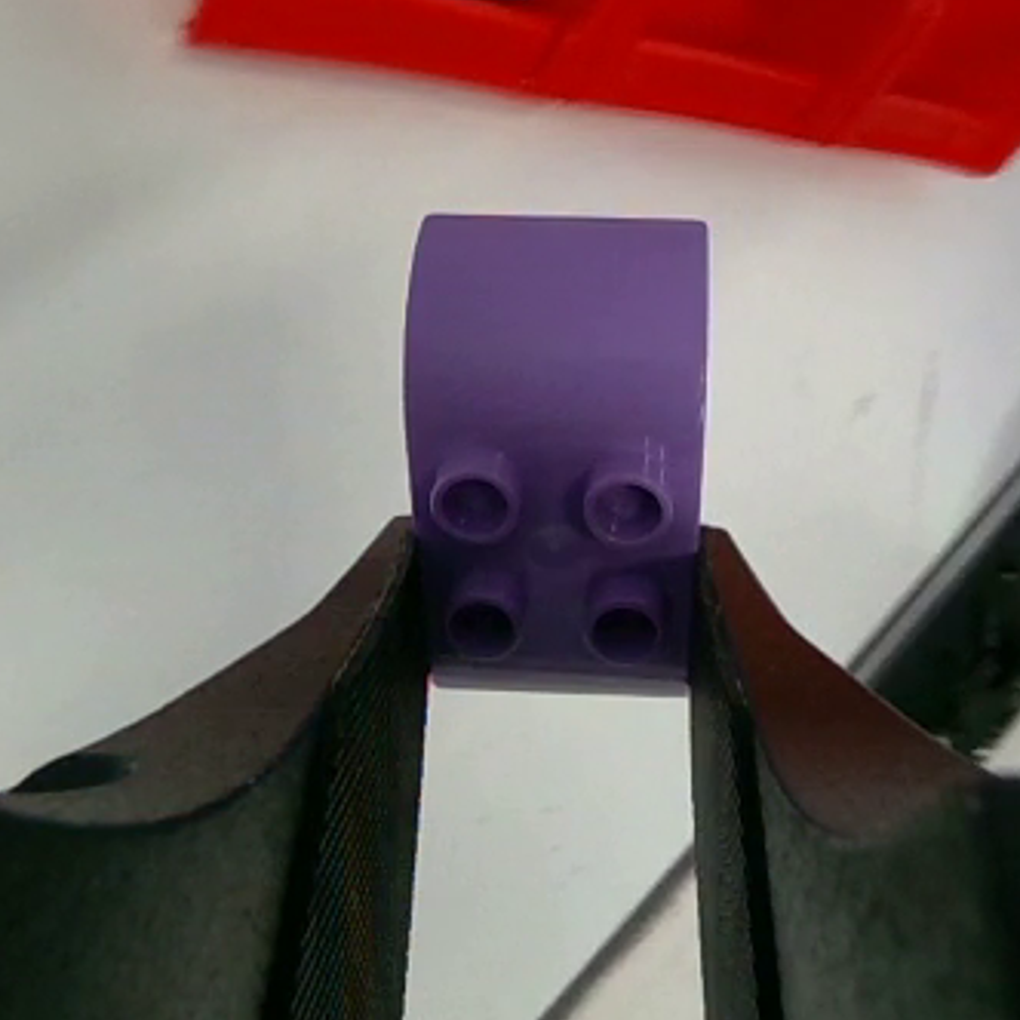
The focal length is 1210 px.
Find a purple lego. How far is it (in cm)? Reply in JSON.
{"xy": [554, 364], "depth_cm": 12.3}
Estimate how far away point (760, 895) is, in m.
0.08
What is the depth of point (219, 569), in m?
0.34
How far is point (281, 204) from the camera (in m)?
0.35
